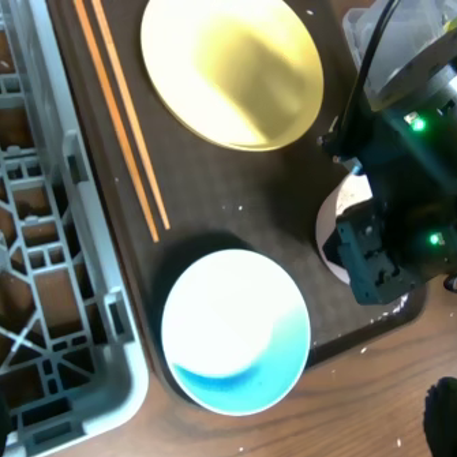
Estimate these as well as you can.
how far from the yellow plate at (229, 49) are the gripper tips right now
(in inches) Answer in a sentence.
The yellow plate at (229, 49) sits 16 in from the gripper's fingertips.
